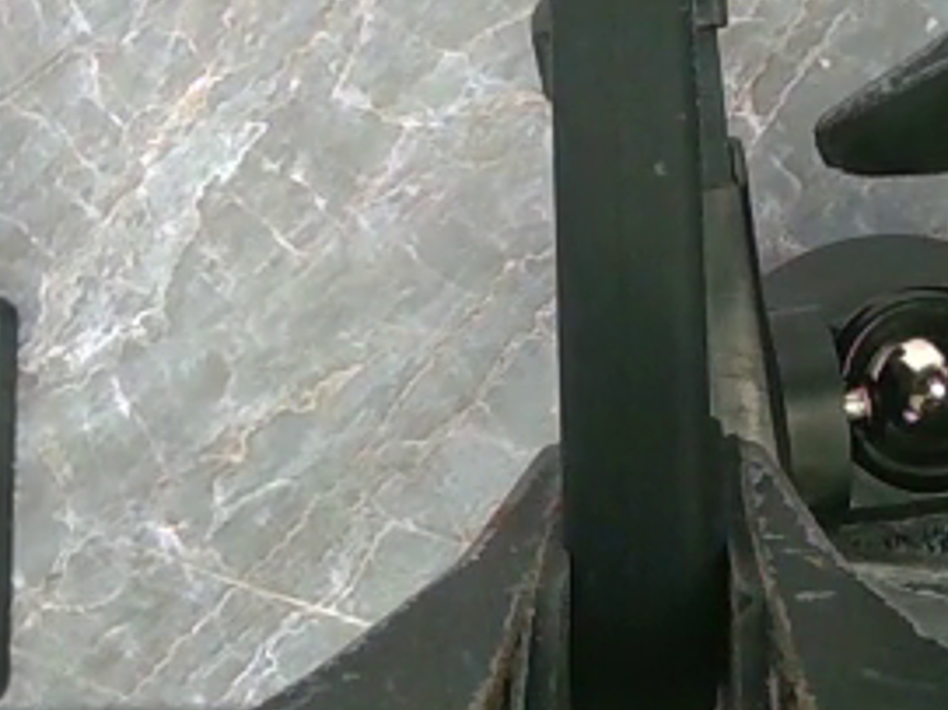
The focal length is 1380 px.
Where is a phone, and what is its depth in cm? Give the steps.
Position in the image: (638, 232)
Edges: (558, 315), (705, 307)
Size in pixels = √((705 - 558)² + (315 - 307)²) = 147 px
True size ≈ 1.2 cm
Depth = focal length × true size / size in pixels = 1380 × 1.2 / 147 = 11.3 cm
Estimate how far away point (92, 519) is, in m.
0.373
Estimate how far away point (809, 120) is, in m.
0.368
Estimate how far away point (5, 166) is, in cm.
39.6
